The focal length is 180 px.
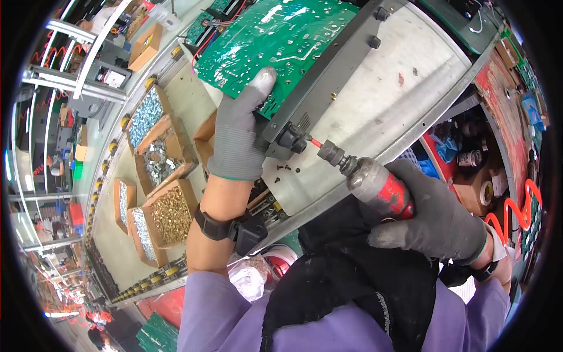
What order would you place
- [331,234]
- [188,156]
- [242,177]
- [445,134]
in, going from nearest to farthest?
[242,177], [331,234], [188,156], [445,134]

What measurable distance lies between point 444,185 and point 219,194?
0.788ft

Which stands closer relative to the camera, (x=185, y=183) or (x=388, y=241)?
(x=388, y=241)

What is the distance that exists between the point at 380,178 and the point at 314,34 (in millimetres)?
188

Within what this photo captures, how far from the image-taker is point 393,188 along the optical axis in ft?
0.465

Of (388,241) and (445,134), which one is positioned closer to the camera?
(388,241)

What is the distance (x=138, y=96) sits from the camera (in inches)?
17.81

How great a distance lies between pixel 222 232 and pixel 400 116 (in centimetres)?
33.4

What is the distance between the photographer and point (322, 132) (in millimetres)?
277

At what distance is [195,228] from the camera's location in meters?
0.230

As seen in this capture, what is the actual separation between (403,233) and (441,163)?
800mm

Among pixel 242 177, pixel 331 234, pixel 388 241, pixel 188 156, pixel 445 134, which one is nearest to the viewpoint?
pixel 388 241

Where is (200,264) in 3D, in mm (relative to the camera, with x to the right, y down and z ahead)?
(-122, 144, 232)

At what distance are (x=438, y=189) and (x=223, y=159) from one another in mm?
216

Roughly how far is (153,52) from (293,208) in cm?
64.4

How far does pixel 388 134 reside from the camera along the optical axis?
25.2 centimetres

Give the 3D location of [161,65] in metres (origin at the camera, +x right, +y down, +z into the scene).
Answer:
(-0.399, -0.359, 0.434)

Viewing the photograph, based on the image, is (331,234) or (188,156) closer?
(331,234)

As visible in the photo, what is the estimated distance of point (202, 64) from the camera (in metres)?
0.212

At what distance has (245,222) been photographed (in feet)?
0.691

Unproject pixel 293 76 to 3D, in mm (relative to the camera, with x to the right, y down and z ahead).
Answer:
(16, -106, 182)

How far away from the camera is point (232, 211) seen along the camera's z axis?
219 millimetres

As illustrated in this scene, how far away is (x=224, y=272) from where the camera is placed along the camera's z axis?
268 mm
